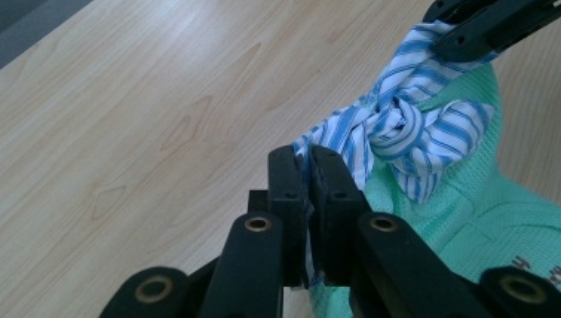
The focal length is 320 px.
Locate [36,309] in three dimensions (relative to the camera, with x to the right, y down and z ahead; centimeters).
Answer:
(-15.5, 9.6, 19.8)

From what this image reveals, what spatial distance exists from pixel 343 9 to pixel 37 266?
1.074 ft

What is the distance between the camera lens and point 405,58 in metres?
0.134

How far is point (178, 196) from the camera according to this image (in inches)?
9.05

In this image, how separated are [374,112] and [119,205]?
0.191 metres

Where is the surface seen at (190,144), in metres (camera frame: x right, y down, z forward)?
(-0.070, -0.011, 0.248)

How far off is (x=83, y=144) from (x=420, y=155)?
0.243 m

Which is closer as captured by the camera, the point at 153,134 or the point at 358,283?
the point at 358,283

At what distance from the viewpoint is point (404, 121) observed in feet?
0.430

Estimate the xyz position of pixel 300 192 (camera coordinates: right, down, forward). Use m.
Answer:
(0.005, 0.008, 0.080)

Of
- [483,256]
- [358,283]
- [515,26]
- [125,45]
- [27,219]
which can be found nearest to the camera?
[358,283]

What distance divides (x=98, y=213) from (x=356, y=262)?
0.694ft

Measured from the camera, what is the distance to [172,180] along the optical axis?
236 millimetres

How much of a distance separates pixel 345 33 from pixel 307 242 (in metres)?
0.255

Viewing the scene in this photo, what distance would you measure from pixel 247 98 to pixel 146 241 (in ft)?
0.438

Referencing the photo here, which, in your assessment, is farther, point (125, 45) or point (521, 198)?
point (125, 45)

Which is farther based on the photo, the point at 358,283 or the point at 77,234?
the point at 77,234

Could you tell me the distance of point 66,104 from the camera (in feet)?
0.878

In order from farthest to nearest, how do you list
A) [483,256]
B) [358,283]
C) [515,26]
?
[483,256] > [515,26] > [358,283]

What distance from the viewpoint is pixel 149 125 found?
25.7 centimetres

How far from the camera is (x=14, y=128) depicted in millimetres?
258

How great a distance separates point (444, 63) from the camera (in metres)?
0.140

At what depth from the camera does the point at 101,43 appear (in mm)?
297
